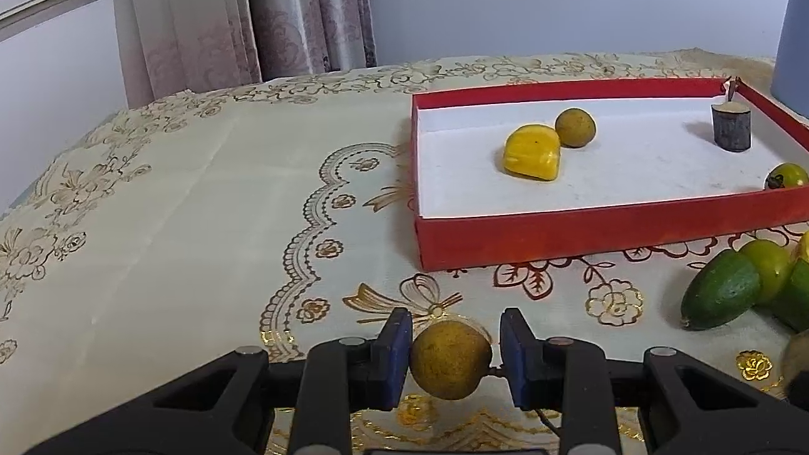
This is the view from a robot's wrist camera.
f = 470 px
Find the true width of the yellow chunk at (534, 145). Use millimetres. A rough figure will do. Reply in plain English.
I'd put it at 39 mm.
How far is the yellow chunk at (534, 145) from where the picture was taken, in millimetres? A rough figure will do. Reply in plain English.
About 314 mm from the camera.
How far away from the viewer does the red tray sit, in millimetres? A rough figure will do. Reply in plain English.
About 312 mm from the camera.
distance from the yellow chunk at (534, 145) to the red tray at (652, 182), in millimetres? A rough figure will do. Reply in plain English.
Close to 90 mm.
